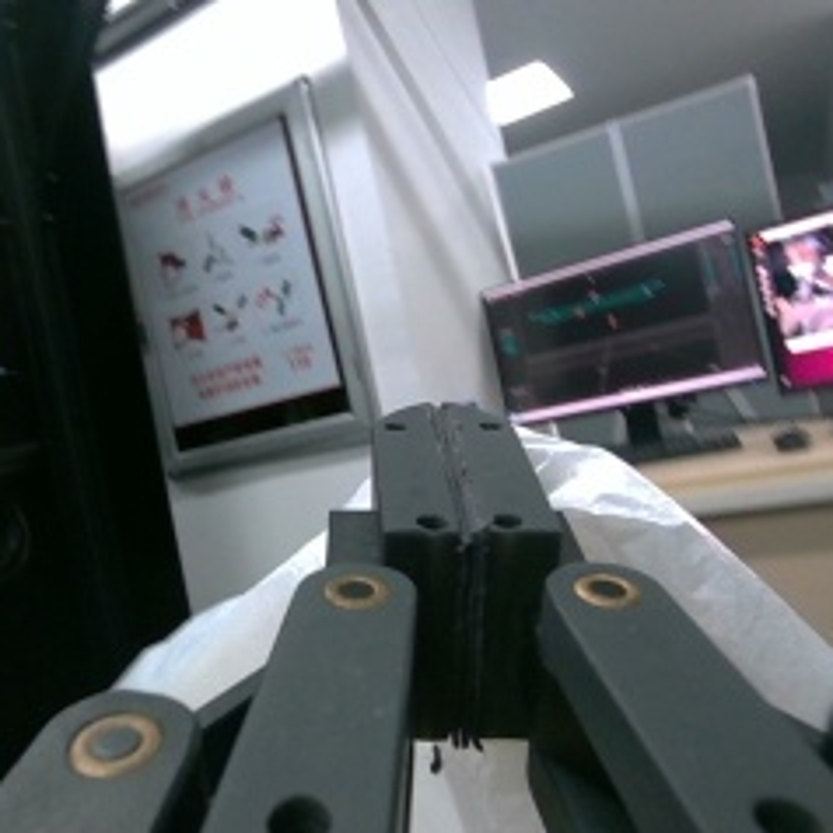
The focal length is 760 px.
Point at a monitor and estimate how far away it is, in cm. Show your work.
Pixel: (624, 330)
Opposite edges: (497, 383), (752, 308)
Apparent size = √((752 - 497)² + (383 - 308)²) = 266 px
True size ≈ 58.4 cm
Distance from the camera = focal length × true size / apparent size = 760 × 58.4 / 266 = 166.9 cm
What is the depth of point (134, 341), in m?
1.547
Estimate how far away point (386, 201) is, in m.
1.537
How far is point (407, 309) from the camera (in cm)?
153.8
